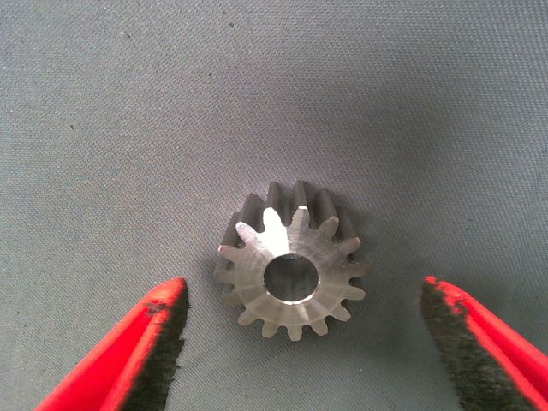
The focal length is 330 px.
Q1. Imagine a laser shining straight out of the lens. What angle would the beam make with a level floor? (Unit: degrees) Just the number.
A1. 71

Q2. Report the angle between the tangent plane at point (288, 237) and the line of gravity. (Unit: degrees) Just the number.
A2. 86

